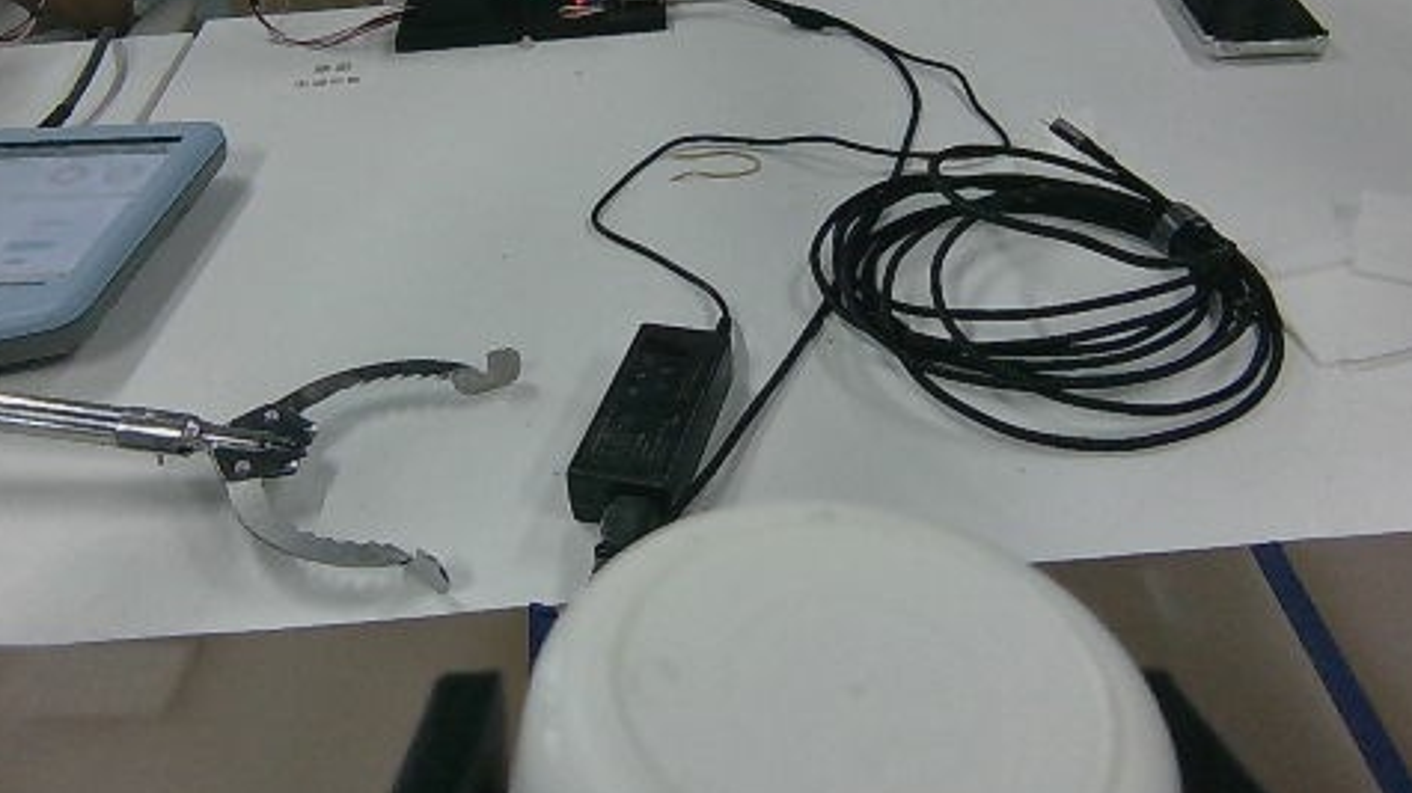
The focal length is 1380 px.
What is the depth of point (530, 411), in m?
0.652
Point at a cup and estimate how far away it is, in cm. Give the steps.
Pixel: (842, 773)
Edges: (521, 726), (1166, 726)
Span in pixels = 1166 - 521 = 645 px
Real span ≈ 5.9 cm
Distance = focal length * real span / span in pixels = 1380 * 5.9 / 645 = 12.6 cm
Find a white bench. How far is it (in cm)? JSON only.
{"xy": [931, 470], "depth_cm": 60.2}
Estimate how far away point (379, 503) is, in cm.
60.5
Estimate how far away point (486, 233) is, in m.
0.784
